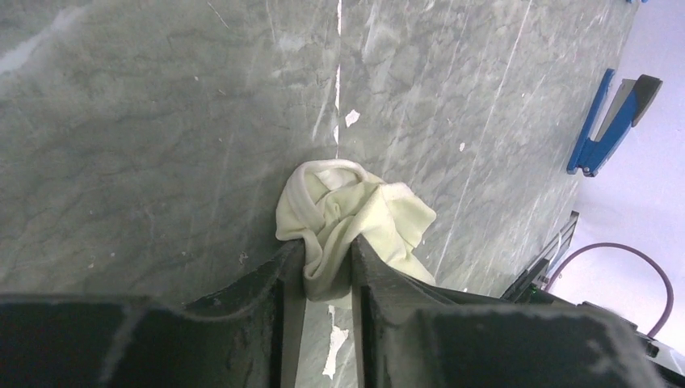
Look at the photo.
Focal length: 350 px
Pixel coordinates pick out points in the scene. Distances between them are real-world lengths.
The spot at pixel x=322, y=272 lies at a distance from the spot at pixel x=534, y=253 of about 469 millimetres.
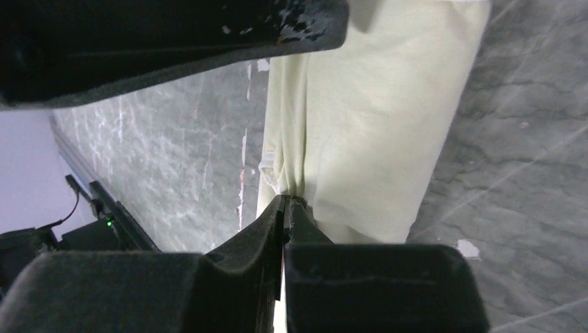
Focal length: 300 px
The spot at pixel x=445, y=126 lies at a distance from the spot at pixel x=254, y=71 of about 92 millimetres.
